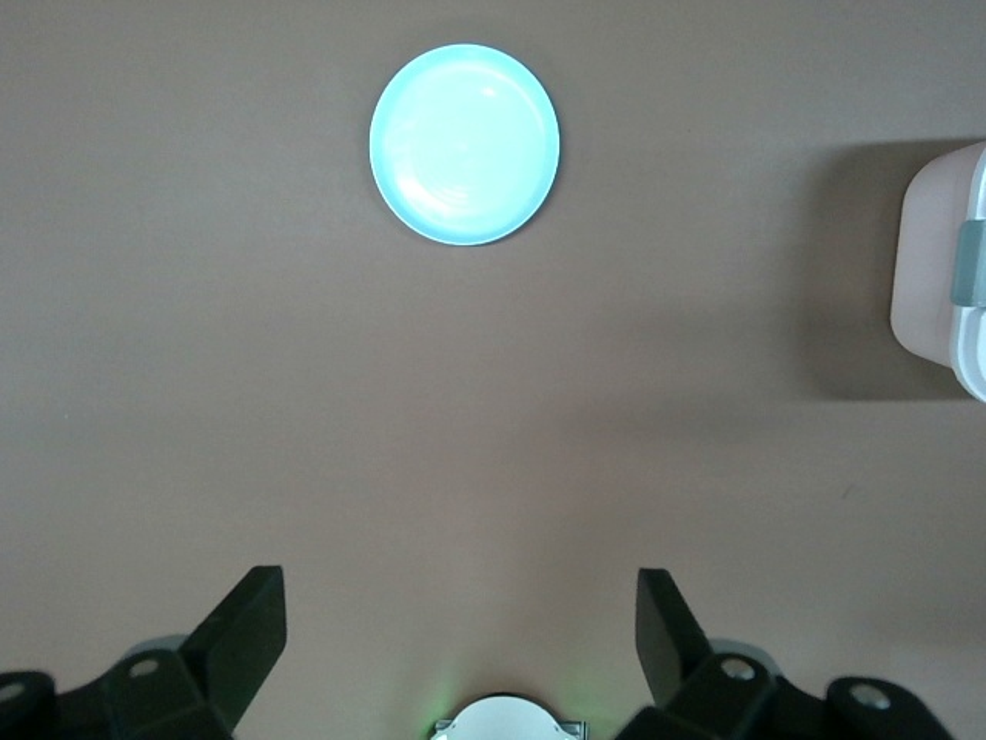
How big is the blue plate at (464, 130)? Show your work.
Actual span ≈ 18.3 cm
Edge pixels: (464, 45), (464, 244)
Apparent span = 244 − 45 = 199 px
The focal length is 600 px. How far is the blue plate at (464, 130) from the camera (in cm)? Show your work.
Depth = focal length × actual span ÷ apparent span = 600 × 18.3 ÷ 199 = 55.2 cm
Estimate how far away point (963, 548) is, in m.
0.658
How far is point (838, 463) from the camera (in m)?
0.644
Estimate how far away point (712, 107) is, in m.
0.573
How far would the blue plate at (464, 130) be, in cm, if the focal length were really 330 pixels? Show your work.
Depth = focal length × actual span ÷ apparent span = 330 × 18.3 ÷ 199 = 30.3 cm
